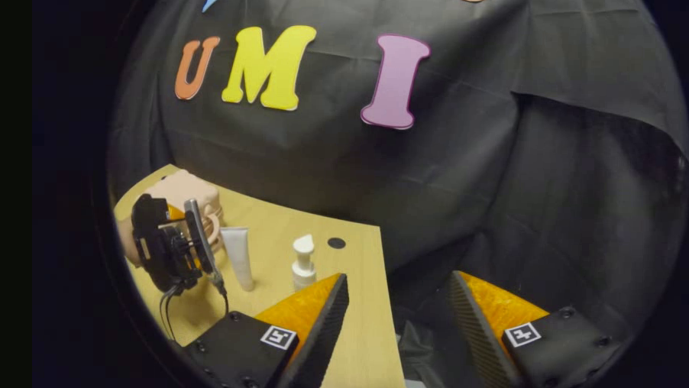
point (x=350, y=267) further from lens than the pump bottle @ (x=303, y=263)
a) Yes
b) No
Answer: a)
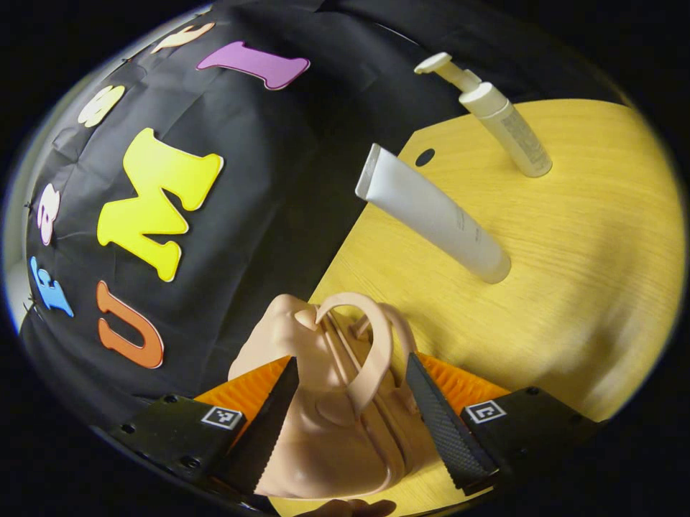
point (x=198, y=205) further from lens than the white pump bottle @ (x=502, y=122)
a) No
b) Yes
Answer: b)
